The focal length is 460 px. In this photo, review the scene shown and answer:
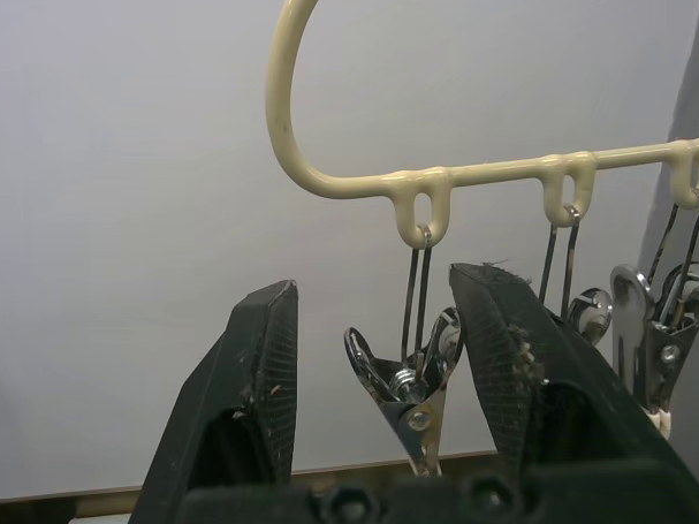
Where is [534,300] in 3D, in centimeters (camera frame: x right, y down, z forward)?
(3.2, 0.7, 8.0)

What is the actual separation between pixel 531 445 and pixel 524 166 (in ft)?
0.384

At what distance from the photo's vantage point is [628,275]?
0.724 feet

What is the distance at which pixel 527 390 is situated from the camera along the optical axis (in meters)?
0.066

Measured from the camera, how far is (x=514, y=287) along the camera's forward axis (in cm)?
8.4

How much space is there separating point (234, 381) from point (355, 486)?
0.023 m

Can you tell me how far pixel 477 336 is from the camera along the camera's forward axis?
0.087m

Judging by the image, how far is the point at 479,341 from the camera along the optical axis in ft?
0.278

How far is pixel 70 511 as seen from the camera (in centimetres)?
89.8

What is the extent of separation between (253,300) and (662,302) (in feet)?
0.657

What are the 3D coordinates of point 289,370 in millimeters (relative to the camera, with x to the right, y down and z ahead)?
(-12, 21, 87)

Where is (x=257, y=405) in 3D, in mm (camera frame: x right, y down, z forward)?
(-13, 21, 65)

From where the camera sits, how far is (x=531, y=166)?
161 mm

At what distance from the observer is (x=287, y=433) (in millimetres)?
80

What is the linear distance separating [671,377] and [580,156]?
0.117 metres

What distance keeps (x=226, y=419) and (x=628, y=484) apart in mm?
51

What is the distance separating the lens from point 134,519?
5.8 cm
